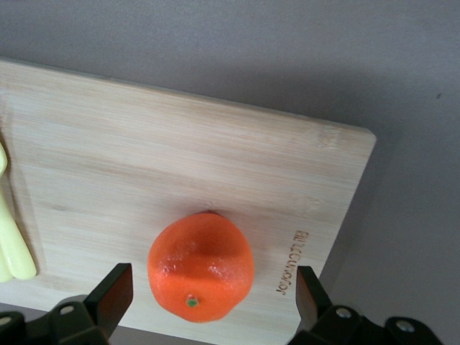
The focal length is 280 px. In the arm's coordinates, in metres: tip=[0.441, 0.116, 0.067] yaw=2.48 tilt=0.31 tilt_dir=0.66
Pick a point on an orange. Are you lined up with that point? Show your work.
Orange: pixel (200, 262)
Spot straight below the gripper: (217, 265)
Gap right in the picture ≈ -0.010 m
Gap up in the picture ≈ 0.002 m
Picture right, in the arm's axes = (cos(yaw), sin(yaw)) = (cos(2.48), sin(2.48)) = (-0.789, 0.614)
Picture up, in the arm's axes = (-sin(yaw), cos(yaw)) = (-0.614, -0.789)
Move = gap right × picture right + gap up × picture up = -0.010 × (-0.789, 0.614) + 0.002 × (-0.614, -0.789) = (0.007, -0.008) m
New position = tip + move = (0.441, 0.116) + (0.007, -0.008) = (0.448, 0.108) m
Length of the move = √(0.007² + (-0.008)²) = 0.011 m
Lined up (within 0.02 m)? 0.011 < 0.02, so yes
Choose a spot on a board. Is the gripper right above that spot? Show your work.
Board: pixel (113, 159)
Spot straight below the gripper: (217, 265)
Gap right in the picture ≈ -0.079 m
Gap up in the picture ≈ 0.055 m
Picture right, in the arm's axes = (cos(yaw), sin(yaw)) = (cos(2.48), sin(2.48)) = (-0.789, 0.614)
Picture up, in the arm's axes = (-sin(yaw), cos(yaw)) = (-0.614, -0.789)
Move = gap right × picture right + gap up × picture up = -0.079 × (-0.789, 0.614) + 0.055 × (-0.614, -0.789) = (0.029, -0.092) m
New position = tip + move = (0.441, 0.116) + (0.029, -0.092) = (0.470, 0.024) m
Length of the move = √(0.029² + (-0.092)²) = 0.096 m
Lined up (within 0.02 m)? 0.096 ≥ 0.02, so no
